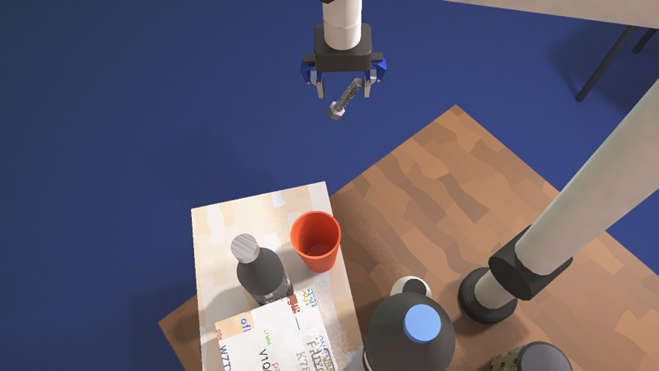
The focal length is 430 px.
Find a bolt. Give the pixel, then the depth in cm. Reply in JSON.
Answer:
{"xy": [339, 106], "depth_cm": 70.8}

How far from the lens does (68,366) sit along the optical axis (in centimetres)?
135.0

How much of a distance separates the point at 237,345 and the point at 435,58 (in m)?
1.578

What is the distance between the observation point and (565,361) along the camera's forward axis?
52.4 centimetres

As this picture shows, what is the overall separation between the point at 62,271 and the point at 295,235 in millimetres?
1233

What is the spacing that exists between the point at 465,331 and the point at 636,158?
0.446 meters

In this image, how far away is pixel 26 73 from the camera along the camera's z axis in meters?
1.911

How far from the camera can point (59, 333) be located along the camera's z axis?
1.397m

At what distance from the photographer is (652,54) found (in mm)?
1808

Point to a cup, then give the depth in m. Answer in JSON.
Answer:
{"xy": [316, 240], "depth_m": 0.714}

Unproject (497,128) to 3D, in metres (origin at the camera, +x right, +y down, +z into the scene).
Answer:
(0.648, -0.220, 1.677)

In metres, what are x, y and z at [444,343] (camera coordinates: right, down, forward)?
(0.108, 0.148, 0.408)

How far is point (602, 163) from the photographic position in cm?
31.3

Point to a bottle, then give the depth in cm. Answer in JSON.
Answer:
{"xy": [260, 271], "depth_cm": 53.6}

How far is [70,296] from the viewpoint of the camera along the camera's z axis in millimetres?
1450

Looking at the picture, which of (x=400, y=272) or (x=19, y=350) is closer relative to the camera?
(x=400, y=272)

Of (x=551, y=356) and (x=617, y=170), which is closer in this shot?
(x=617, y=170)

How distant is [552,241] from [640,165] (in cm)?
14.1

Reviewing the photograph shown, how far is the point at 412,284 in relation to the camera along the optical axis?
0.573 m

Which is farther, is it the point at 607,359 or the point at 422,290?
the point at 607,359
